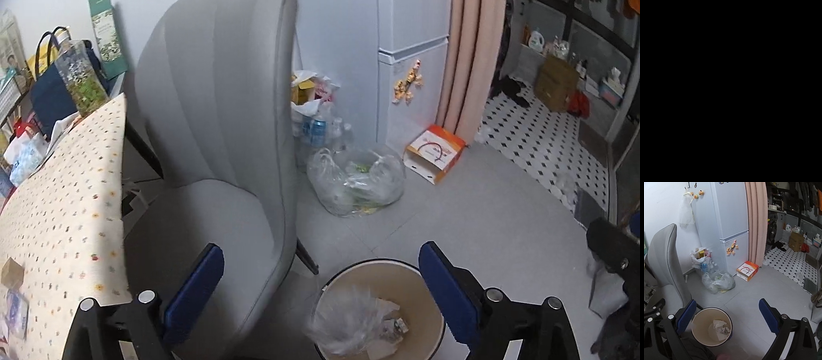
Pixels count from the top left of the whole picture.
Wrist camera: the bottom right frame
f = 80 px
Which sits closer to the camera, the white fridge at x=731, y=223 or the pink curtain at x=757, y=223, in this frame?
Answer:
white fridge
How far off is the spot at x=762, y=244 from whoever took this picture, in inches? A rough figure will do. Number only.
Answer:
39
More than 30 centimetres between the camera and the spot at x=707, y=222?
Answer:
Yes.
